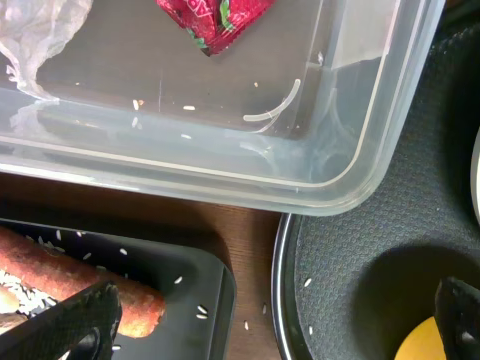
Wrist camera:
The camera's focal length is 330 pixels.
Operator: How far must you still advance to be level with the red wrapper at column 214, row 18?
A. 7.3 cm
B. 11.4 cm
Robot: B
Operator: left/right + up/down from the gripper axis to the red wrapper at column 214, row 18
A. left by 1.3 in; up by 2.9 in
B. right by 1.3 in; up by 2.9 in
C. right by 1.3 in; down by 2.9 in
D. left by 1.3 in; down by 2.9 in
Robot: A
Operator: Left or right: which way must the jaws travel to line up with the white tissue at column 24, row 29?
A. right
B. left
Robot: B
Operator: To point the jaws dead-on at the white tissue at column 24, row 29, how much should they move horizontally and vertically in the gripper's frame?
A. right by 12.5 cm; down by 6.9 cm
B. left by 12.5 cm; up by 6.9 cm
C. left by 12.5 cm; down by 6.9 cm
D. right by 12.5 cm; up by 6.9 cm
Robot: B
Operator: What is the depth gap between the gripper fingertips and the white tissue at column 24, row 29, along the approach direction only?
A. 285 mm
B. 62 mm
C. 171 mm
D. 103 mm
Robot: D
